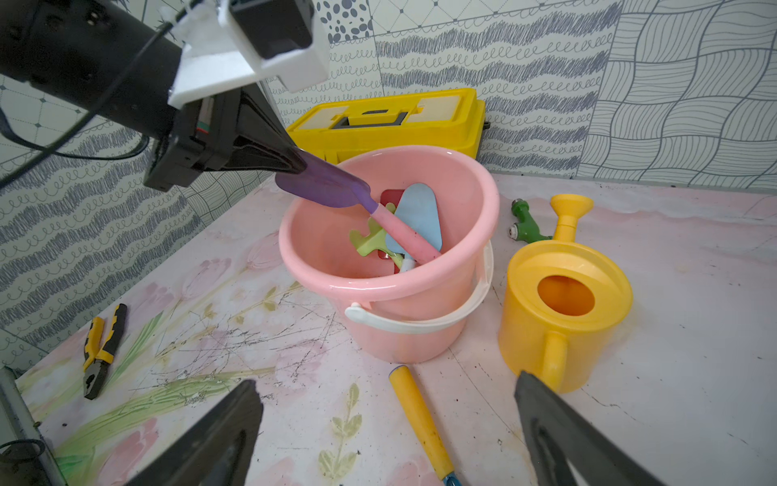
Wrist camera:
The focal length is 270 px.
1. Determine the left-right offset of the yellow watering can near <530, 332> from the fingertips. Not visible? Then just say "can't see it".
12.8 cm to the right.
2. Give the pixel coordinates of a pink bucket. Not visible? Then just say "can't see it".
<403, 346>
